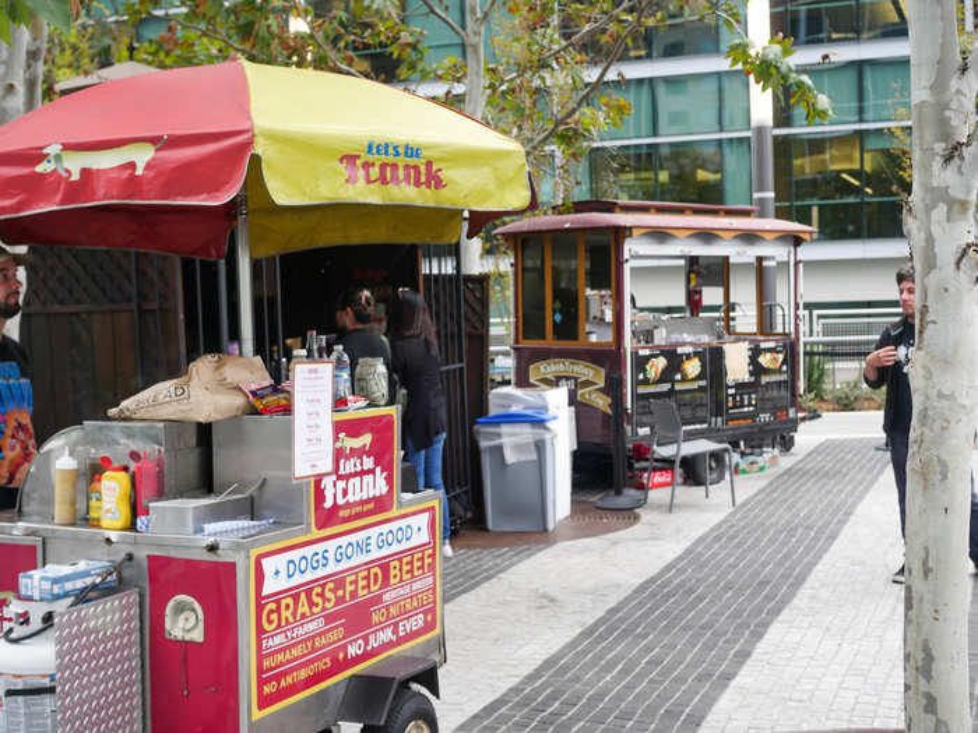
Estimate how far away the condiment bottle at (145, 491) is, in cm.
425.0
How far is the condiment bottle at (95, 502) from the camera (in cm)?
429.7
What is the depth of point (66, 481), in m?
4.324
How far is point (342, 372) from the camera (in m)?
4.574
